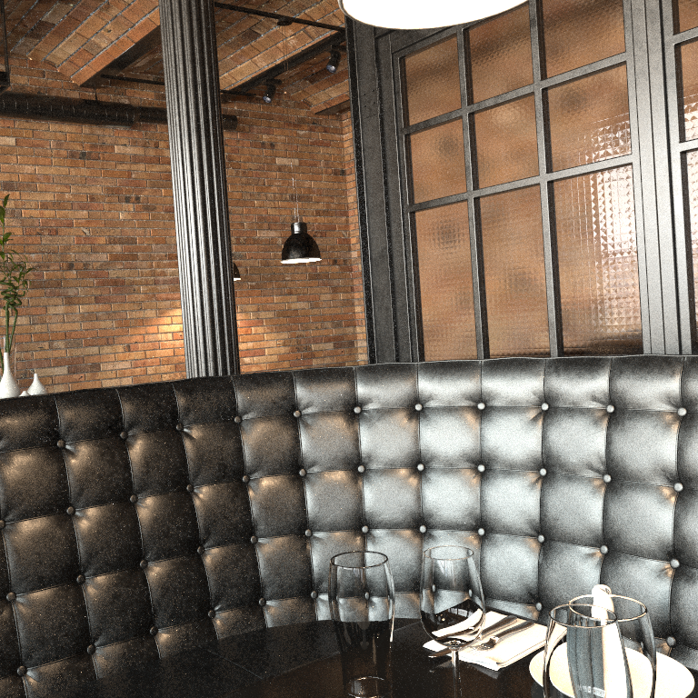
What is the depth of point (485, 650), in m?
1.41
